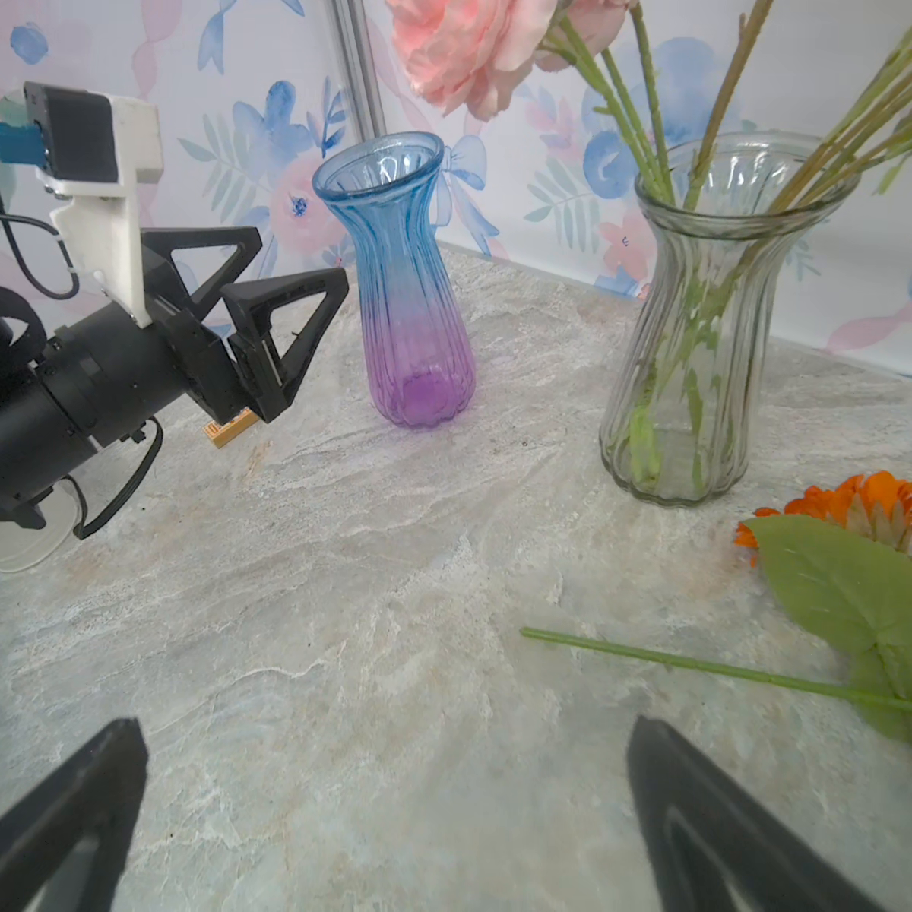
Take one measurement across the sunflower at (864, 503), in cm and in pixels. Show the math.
Actual size ≈ 3.5 cm
Edges: (855, 532), (874, 474)
Size in the image = sqrt((874 - 855)^2 + (532 - 474)^2) = 61 px
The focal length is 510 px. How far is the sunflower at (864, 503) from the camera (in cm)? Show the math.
Depth = focal length * actual size / size in the image = 510 * 3.5 / 61 = 29.3 cm
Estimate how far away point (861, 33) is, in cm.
35.8
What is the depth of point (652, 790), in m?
0.089
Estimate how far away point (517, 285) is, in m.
0.641
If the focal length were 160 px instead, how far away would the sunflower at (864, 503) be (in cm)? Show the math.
Depth = focal length * actual size / size in the image = 160 * 3.5 / 61 = 9.2 cm
